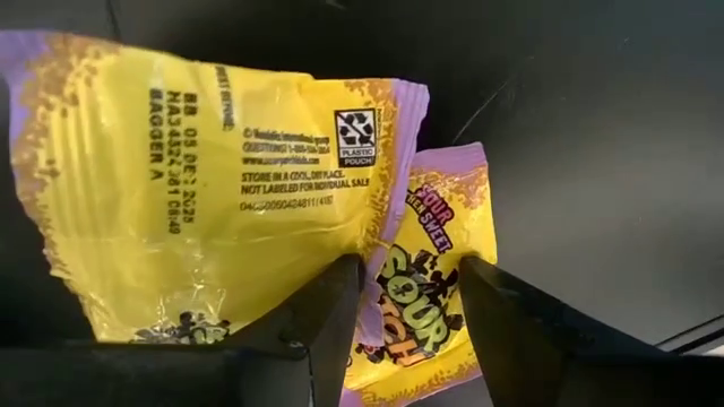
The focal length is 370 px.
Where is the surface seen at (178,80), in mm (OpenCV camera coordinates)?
(-36, -24, 70)

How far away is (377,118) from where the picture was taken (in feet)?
0.279

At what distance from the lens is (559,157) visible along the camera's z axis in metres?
0.104

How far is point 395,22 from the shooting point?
84mm

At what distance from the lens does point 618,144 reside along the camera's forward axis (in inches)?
4.09

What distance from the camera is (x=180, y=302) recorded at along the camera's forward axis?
0.274 feet

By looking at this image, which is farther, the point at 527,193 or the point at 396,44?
the point at 527,193

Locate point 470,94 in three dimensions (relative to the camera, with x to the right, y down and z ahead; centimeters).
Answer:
(2.7, -2.9, 9.3)

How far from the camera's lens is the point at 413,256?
99 mm

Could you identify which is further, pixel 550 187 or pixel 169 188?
pixel 550 187

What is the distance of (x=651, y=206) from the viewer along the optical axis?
0.115m

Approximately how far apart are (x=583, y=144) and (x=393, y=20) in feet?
0.208

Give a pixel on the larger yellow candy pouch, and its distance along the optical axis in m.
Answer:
[215,192], 0.078 m

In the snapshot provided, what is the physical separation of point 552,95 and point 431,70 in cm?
3.4

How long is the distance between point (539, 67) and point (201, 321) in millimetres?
103

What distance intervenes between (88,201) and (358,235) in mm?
59

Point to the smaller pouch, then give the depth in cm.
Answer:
(436,271), 10.0 cm

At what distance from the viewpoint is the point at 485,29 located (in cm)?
8.7
